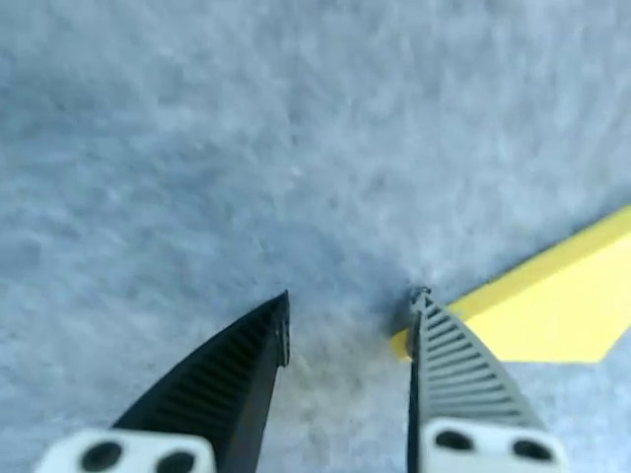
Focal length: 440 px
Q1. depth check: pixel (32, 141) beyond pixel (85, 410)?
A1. No

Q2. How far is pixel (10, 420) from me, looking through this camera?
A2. ~12.6 centimeters

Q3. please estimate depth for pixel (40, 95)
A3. ~7.6 centimeters

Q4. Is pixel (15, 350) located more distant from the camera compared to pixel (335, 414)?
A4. No

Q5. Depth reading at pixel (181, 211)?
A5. ~9.4 centimeters

